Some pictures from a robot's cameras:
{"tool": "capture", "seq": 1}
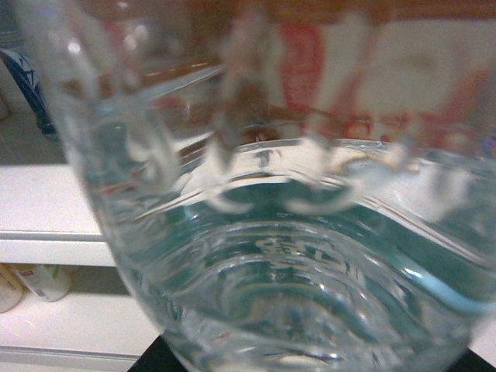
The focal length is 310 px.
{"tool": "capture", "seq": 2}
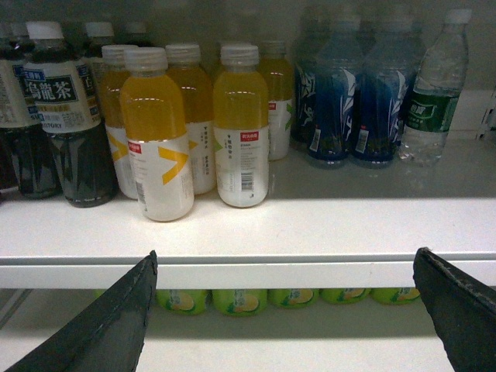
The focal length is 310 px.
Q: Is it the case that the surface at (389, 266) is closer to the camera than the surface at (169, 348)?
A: yes
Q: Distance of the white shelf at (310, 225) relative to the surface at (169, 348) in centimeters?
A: 32.4 centimetres
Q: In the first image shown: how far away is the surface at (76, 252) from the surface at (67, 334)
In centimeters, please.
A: 34.9 centimetres
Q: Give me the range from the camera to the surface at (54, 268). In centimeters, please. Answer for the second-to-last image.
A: 58.6 centimetres
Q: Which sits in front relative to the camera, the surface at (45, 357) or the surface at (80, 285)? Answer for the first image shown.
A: the surface at (45, 357)
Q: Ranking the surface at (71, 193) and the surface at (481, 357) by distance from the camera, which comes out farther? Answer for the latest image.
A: the surface at (71, 193)
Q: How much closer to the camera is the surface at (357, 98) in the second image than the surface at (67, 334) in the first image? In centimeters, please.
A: 9.0 centimetres
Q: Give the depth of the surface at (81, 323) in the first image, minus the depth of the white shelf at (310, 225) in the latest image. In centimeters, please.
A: 21.3 centimetres
